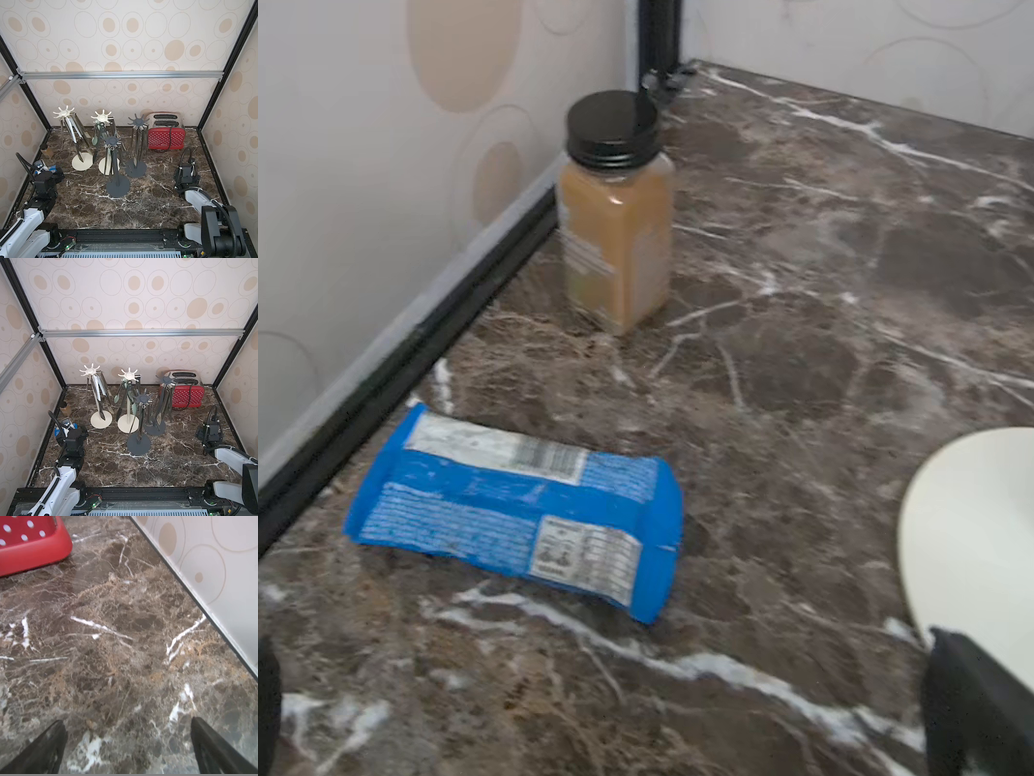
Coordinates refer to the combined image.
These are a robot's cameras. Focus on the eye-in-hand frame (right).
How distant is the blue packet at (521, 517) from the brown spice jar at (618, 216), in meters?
Estimated: 0.124 meters.
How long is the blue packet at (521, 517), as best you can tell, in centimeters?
That's around 13.4 centimeters.
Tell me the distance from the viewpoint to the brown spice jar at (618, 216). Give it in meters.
0.284 meters or so.
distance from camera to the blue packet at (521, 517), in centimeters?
Roughly 25.8 centimeters.
